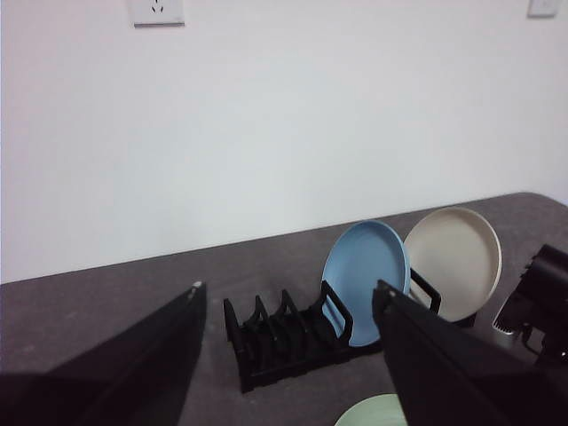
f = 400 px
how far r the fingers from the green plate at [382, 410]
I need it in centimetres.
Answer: ~5.4 centimetres.
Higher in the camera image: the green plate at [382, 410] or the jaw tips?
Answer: The jaw tips.
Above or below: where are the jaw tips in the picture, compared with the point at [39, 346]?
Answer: Above.
